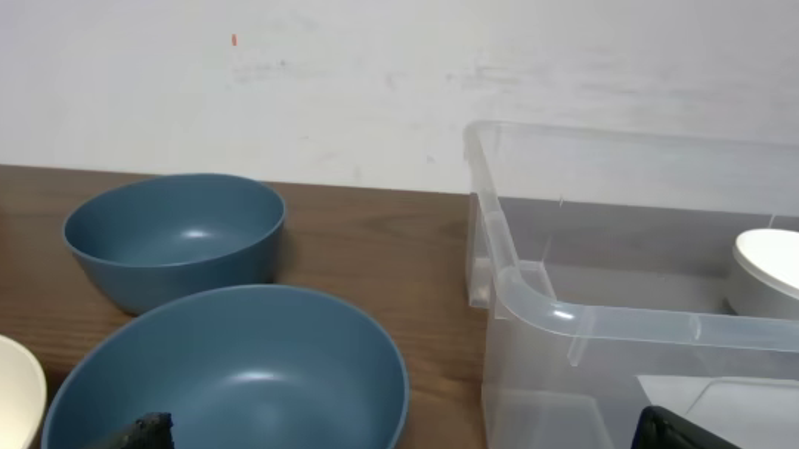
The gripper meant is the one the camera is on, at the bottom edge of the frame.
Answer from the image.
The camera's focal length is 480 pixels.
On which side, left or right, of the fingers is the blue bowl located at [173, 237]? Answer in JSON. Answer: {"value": "left"}
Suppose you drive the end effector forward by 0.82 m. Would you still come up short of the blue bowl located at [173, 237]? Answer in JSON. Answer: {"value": false}
